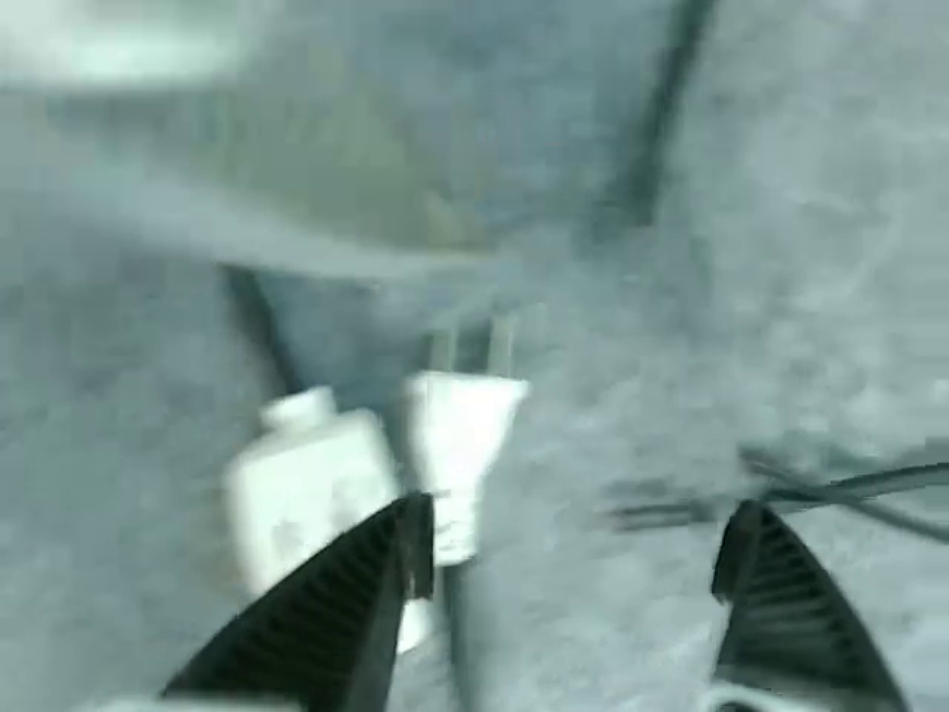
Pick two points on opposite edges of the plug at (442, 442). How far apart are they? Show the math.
Actual size ≈ 2.1 cm
Endpoints: (409, 442), (503, 442)
Size in pixels = 503 − 409 = 94 px
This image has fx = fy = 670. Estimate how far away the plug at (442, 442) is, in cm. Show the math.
Distance = focal length × actual size ÷ size in pixels = 670 × 2.1 ÷ 94 = 15.0 cm
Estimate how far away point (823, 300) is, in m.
0.148
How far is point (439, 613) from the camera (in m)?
0.157
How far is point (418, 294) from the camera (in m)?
0.138
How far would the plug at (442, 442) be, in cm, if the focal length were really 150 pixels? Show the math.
Distance = focal length × actual size ÷ size in pixels = 150 × 2.1 ÷ 94 = 3.4 cm
